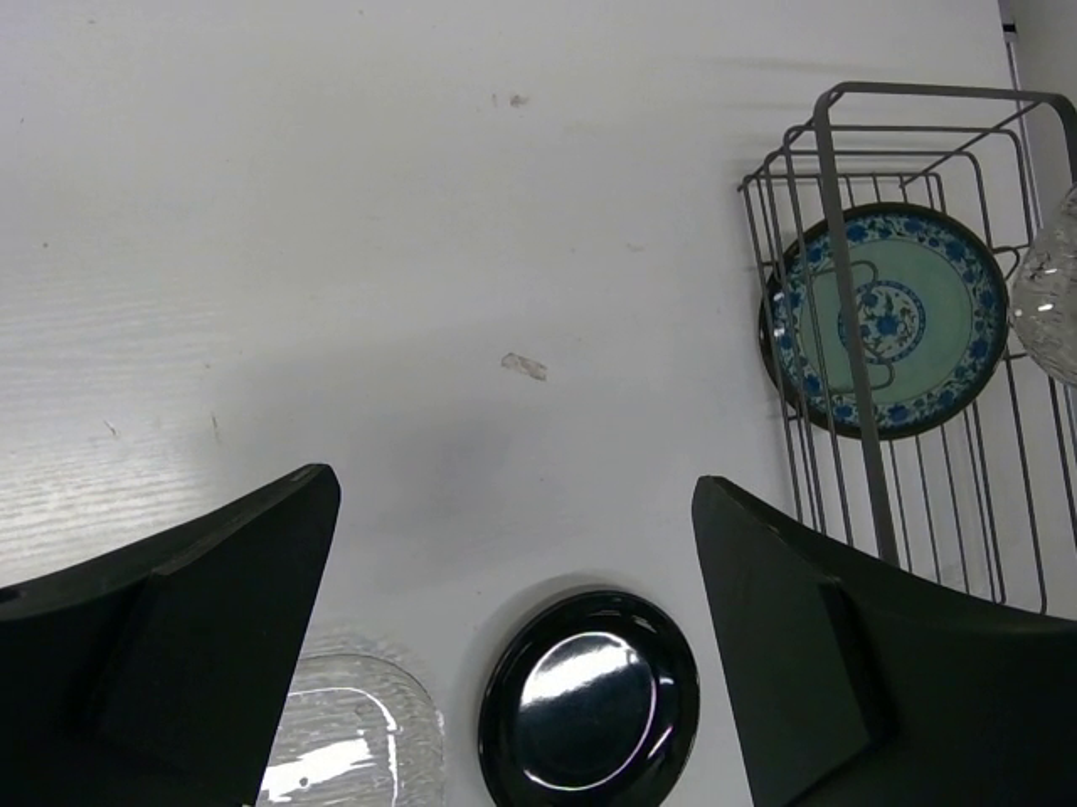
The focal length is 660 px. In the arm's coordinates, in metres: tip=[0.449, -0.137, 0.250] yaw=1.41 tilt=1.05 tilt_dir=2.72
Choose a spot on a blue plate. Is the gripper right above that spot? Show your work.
Blue plate: at (929, 281)
Going straight down, the gripper lands at: (354, 480)
Error right in the picture ≈ 0.320 m
Error up in the picture ≈ 0.123 m
Picture right, in the arm's axes = (cos(yaw), sin(yaw)) = (cos(1.41), sin(1.41)) = (0.160, 0.987)
Picture up, in the arm's axes = (-sin(yaw), cos(yaw)) = (-0.987, 0.160)
Move = error right × picture right + error up × picture up = 0.320 × (0.160, 0.987) + 0.123 × (-0.987, 0.160) = (-0.070, 0.336) m
Target = tip + move = (0.449, -0.137) + (-0.070, 0.336) = (0.379, 0.199) m
Distance to move = √((-0.070)² + 0.336²) = 0.343 m
Lined up (within 0.02 m)? 0.343 ≥ 0.02, so no
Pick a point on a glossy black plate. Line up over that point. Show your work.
Glossy black plate: at (589, 718)
Going straight down, the gripper lands at: (354, 480)
Error right in the picture ≈ 0.145 m
Error up in the picture ≈ -0.145 m
Picture right, in the arm's axes = (cos(yaw), sin(yaw)) = (cos(1.41), sin(1.41)) = (0.160, 0.987)
Picture up, in the arm's axes = (-sin(yaw), cos(yaw)) = (-0.987, 0.160)
Move = error right × picture right + error up × picture up = 0.145 × (0.160, 0.987) + (-0.145) × (-0.987, 0.160) = (0.166, 0.120) m
Target = tip + move = (0.449, -0.137) + (0.166, 0.120) = (0.615, -0.017) m
Distance to move = √(0.166² + 0.120²) = 0.205 m
Already lined up (within 0.02 m)? 0.205 ≥ 0.02, so no
